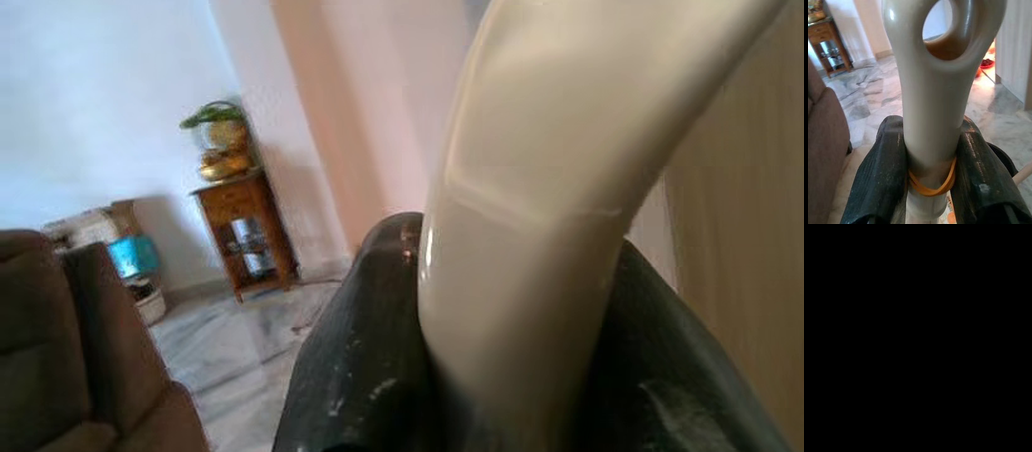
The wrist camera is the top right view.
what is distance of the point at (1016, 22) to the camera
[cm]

I'd say 108.8 centimetres.

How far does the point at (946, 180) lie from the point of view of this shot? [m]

I'd say 0.072 metres.

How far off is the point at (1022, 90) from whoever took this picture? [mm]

Roughly 1202 millimetres.

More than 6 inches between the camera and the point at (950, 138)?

no

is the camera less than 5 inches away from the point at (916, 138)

yes

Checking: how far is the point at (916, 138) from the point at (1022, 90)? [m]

roughly 1.312 metres

